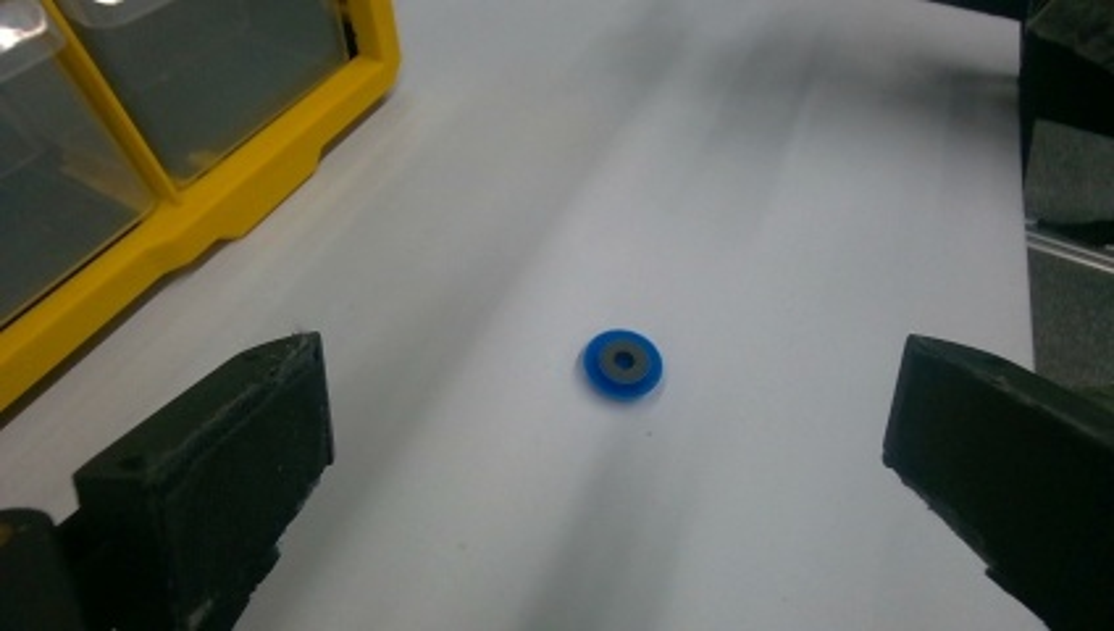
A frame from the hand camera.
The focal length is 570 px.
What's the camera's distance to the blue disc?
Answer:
215 millimeters
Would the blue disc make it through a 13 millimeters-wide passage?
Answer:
No
